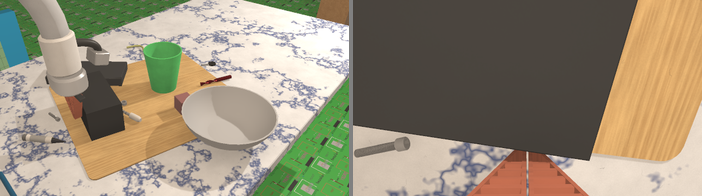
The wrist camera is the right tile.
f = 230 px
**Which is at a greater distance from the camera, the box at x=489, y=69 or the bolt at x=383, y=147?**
bolt

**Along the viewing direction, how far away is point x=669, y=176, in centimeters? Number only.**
17.9

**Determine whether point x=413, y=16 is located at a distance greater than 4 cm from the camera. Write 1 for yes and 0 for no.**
1

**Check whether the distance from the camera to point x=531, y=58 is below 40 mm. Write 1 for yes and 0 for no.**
0

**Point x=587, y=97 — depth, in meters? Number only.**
0.082

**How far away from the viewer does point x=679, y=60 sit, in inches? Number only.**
5.9

